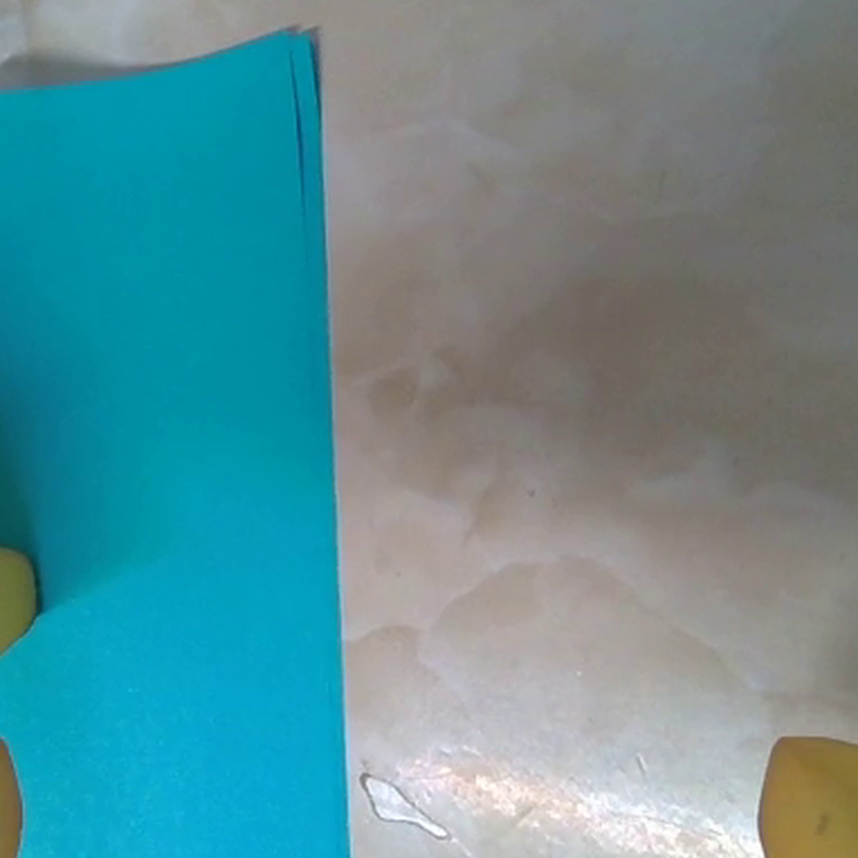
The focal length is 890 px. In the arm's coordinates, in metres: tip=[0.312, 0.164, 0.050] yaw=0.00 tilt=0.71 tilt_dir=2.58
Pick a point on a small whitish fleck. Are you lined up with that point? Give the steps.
Small whitish fleck: at (398, 802)
Where the gripper would land if lowered straight down: (557, 675)
Error right in the image ≈ -0.028 m
Error up in the image ≈ -0.027 m
Image right, in the arm's axes = (cos(yaw), sin(yaw)) = (cos(0.00), sin(0.00)) = (1.000, 0.000)
Image up, in the arm's axes = (-sin(yaw), cos(yaw)) = (0.000, 1.000)
Move = error right · image right + error up · image up = -0.028 · (1.000, 0.000) + (-0.027) · (0.000, 1.000) = (-0.028, -0.027) m
New position = tip + move = (0.312, 0.164) + (-0.028, -0.027) = (0.284, 0.137) m
Length of the move = √((-0.028)² + (-0.027)²) = 0.039 m
Lined up (within 0.02 m)? 0.039 ≥ 0.02, so no
